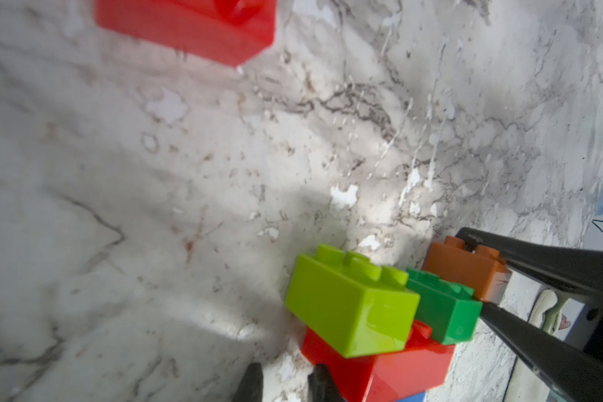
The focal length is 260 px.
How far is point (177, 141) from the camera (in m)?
0.068
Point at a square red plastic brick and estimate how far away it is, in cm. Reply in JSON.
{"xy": [375, 380], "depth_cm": 8.4}
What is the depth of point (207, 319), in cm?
8.3
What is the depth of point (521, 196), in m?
0.223
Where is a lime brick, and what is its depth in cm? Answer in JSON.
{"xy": [349, 297], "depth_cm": 7.5}
